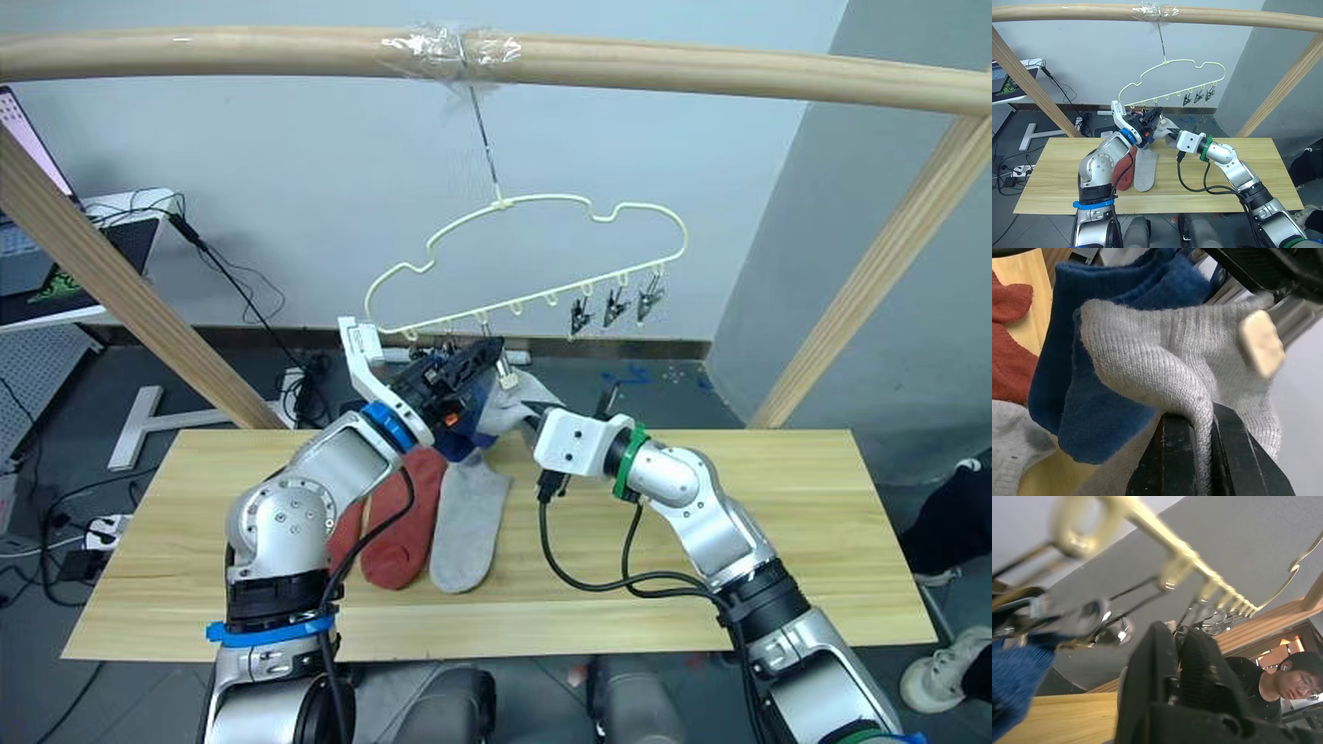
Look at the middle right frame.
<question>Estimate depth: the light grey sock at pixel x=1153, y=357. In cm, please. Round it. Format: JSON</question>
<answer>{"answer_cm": 9}</answer>
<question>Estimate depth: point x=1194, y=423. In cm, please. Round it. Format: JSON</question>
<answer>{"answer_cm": 8}</answer>
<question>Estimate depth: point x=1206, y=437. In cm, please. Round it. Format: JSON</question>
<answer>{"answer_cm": 8}</answer>
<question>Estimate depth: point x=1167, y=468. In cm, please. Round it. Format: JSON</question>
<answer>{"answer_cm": 6}</answer>
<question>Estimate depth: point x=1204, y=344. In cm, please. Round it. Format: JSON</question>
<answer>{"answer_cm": 10}</answer>
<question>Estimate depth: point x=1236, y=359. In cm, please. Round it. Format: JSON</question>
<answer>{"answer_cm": 11}</answer>
